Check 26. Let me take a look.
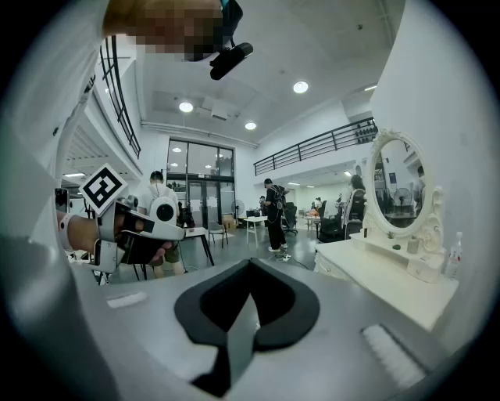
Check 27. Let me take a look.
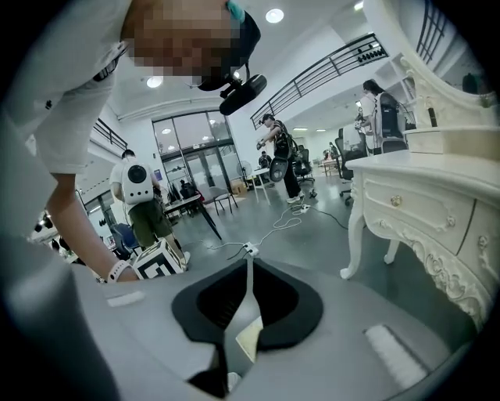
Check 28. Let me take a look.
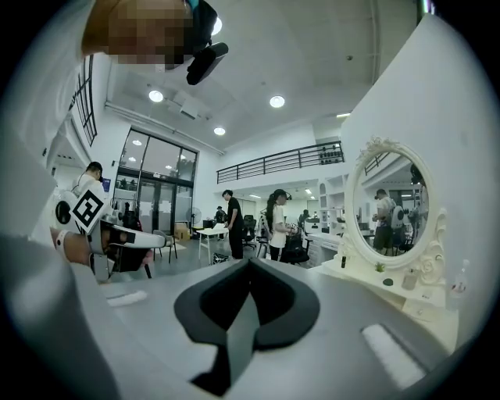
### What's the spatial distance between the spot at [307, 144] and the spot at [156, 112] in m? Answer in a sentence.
The spot at [307, 144] and the spot at [156, 112] sit about 6.13 m from each other.

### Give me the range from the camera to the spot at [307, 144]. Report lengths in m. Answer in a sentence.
The estimated depth of the spot at [307, 144] from the camera is 3.99 m.

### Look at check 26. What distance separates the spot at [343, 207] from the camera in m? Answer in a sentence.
By my estimate, the spot at [343, 207] is 1.48 m from the camera.

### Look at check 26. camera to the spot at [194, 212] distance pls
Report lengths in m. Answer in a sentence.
The spot at [194, 212] has a depth from the camera of 5.07 m.

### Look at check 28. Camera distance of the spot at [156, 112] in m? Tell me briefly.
The spot at [156, 112] is at a depth of 3.43 m.

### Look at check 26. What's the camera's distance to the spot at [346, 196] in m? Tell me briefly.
The spot at [346, 196] is at a depth of 1.46 m.

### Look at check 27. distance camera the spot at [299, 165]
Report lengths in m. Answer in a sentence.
The distance from the camera to the spot at [299, 165] comes out to 3.05 m.

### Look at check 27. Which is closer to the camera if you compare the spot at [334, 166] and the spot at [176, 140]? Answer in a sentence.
In the depth comparison of the spot at [334, 166] and the spot at [176, 140], the closer one is the spot at [334, 166].

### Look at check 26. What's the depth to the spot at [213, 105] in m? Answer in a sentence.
From the lens, the spot at [213, 105] is about 3.90 m away.

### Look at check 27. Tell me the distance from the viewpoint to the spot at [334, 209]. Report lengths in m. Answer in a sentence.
The distance from the camera to the spot at [334, 209] comes out to 1.46 m.

